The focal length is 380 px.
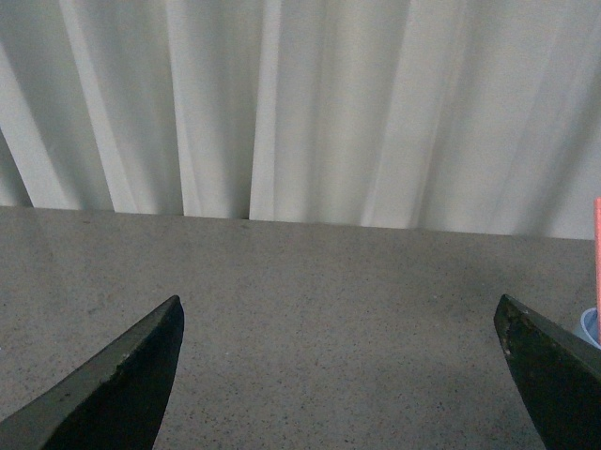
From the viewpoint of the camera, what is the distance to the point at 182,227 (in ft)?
2.15

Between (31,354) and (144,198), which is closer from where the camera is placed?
(31,354)

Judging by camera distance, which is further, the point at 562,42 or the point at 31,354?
the point at 562,42

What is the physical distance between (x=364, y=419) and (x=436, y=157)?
1.363 ft

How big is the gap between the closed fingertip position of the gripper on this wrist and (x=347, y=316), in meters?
0.39

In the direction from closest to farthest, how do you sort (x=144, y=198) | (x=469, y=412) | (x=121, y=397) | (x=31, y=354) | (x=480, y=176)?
(x=121, y=397), (x=469, y=412), (x=31, y=354), (x=480, y=176), (x=144, y=198)

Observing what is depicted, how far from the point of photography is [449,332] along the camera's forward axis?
1.506ft

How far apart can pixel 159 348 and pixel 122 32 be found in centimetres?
58.9

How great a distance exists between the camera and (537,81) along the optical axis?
20.15 inches

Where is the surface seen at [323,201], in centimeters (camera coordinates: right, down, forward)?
(4.2, -5.3, 67.0)

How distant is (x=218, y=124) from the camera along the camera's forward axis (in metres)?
0.59

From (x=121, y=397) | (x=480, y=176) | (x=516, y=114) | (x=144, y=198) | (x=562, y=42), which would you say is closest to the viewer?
(x=121, y=397)

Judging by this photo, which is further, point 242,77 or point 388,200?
point 388,200

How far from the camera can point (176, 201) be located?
0.72 m

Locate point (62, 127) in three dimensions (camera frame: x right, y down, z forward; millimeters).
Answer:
(-400, -173, 625)

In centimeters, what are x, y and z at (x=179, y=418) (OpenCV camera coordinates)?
(-11.5, 18.1, 35.7)

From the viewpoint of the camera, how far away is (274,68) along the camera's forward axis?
1.688 feet

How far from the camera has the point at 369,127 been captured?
23.25 inches

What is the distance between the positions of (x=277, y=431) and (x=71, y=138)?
0.59 metres

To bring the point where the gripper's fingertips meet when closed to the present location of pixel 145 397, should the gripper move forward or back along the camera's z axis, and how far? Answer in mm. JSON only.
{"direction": "back", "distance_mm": 22}

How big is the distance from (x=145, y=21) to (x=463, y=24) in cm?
44.1

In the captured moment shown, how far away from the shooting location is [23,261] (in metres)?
0.56

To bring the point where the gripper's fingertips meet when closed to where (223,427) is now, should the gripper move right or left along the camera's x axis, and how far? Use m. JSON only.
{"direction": "left", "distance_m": 0.082}

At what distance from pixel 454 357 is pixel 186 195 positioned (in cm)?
48.6

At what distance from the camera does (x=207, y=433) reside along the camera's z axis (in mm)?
345

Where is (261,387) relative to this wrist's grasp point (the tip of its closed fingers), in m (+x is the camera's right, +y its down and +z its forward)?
(-0.049, 0.142, 0.287)

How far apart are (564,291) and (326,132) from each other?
42.4cm
